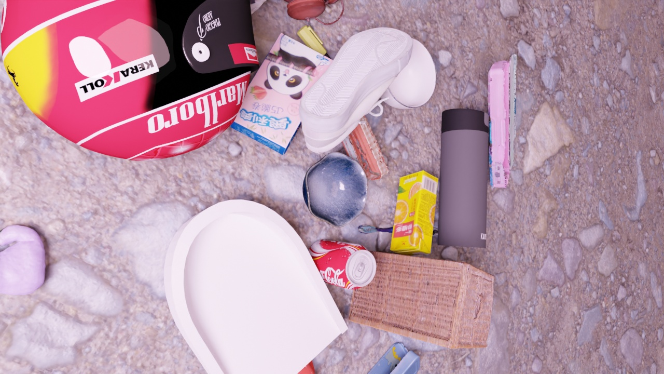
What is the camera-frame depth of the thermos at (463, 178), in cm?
84.9
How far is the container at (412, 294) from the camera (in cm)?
72.2
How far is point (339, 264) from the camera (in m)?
0.662
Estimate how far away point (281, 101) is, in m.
0.650
